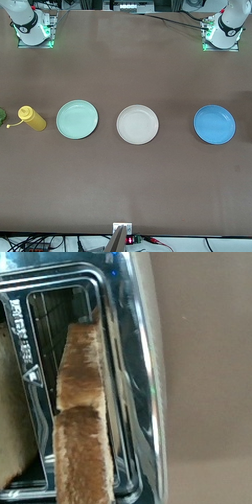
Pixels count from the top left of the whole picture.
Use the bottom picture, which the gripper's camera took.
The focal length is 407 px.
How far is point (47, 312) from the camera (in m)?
0.253
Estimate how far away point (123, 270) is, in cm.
23.4
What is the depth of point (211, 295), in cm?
41.0
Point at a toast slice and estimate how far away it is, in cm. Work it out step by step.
Position in the image: (83, 450)
Edges: (53, 426), (107, 423)
Apparent span = √((107 − 53)² + (426 − 423)²) = 54 px
Real span ≈ 2.0 cm
Depth = focal length × real span ÷ apparent span = 407 × 2.0 ÷ 54 = 15.1 cm
